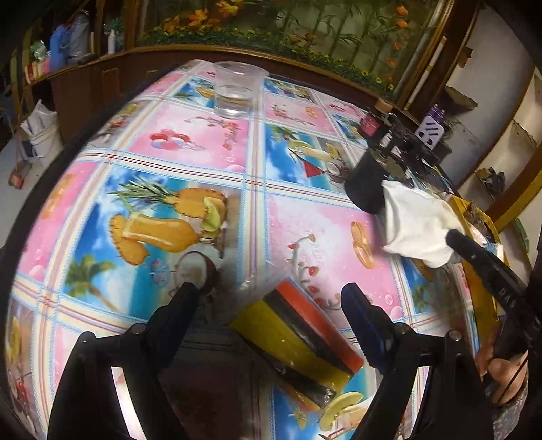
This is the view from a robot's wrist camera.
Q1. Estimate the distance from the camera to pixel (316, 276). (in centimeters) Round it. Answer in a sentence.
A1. The depth is 16 centimeters.

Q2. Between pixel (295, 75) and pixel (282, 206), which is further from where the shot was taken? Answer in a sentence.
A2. Pixel (295, 75) is further away.

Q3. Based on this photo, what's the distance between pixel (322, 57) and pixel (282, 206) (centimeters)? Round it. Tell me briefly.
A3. Roughly 128 centimeters in a straight line.

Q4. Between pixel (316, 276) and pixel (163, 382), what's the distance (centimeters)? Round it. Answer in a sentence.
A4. My estimate is 14 centimeters.

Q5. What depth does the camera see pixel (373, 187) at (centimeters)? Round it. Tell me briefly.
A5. 20 centimeters or so.

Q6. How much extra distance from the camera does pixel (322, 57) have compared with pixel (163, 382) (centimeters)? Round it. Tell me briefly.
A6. 83 centimeters farther.

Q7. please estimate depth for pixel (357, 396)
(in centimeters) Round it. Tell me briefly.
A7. Approximately 11 centimeters.

